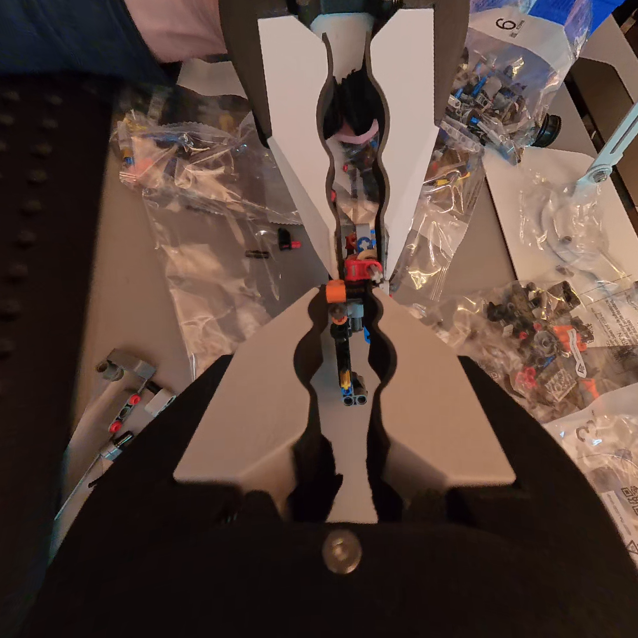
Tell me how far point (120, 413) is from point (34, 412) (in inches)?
1.42

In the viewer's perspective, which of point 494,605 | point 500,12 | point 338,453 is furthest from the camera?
point 500,12

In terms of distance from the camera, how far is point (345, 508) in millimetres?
199

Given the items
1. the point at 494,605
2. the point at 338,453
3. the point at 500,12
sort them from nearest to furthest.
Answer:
the point at 494,605
the point at 338,453
the point at 500,12

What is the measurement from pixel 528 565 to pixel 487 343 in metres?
0.224

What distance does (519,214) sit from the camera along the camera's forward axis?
305 mm

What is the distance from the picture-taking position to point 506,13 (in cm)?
32.7

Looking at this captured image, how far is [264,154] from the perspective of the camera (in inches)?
10.70

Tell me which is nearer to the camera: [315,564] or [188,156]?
[315,564]

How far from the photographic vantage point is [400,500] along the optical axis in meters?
0.203

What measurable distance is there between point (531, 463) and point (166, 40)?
30.4cm

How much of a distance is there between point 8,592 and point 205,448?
163 mm

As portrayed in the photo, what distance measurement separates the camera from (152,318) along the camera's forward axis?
8.69 inches

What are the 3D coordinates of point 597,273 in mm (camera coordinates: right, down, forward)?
(249, -40, 276)

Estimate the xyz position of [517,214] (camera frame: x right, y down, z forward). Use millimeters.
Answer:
(192, -100, 305)

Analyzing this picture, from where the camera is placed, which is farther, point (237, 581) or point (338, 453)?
point (338, 453)

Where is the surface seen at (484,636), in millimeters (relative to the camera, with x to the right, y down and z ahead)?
(21, 40, 40)

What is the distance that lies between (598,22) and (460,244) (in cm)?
43.9

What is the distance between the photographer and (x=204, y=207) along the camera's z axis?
0.815ft

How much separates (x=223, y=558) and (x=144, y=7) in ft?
0.957

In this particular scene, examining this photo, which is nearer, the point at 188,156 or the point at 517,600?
the point at 517,600

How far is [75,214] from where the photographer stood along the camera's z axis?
0.725 ft

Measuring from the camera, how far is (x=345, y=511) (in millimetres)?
199
